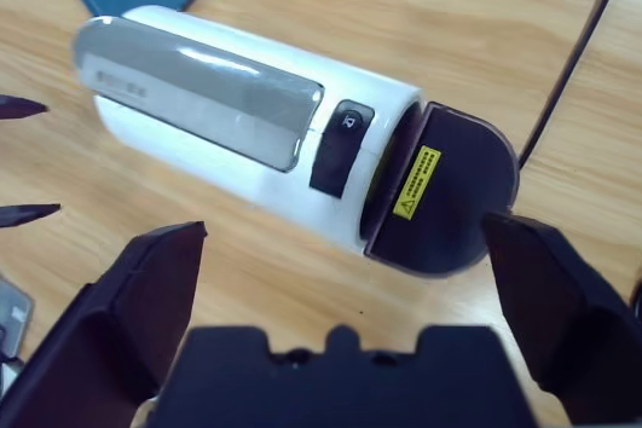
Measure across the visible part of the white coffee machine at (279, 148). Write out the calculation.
True span ≈ 9.3 cm
Edge pixels: (254, 203), (323, 57)
Span in pixels = √((323 - 254)² + (203 - 57)²) = 161 px
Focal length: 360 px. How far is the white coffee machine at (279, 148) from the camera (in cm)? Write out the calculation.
Depth = focal length · true span / span in pixels = 360 · 9.3 / 161 = 20.8 cm
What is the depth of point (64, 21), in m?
0.51
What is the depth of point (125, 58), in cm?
21.2
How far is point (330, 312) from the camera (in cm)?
41.2
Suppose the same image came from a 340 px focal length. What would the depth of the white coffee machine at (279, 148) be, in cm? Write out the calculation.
Depth = focal length · true span / span in pixels = 340 · 9.3 / 161 = 19.6 cm
